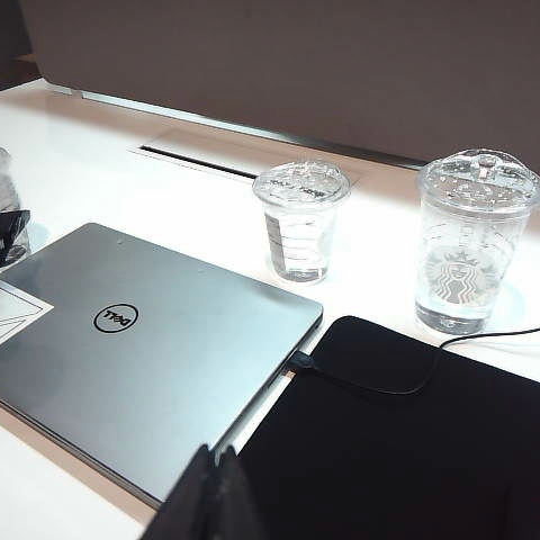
**how far is the cup near <479, 194> away from the gripper tips
Answer in millimetres.**
I estimate 355 millimetres.

**From the camera, how far is the laptop? Answer in millimetres.**
I'd say 445 millimetres.

**In image terms, is the laptop left of the end effector?**
yes

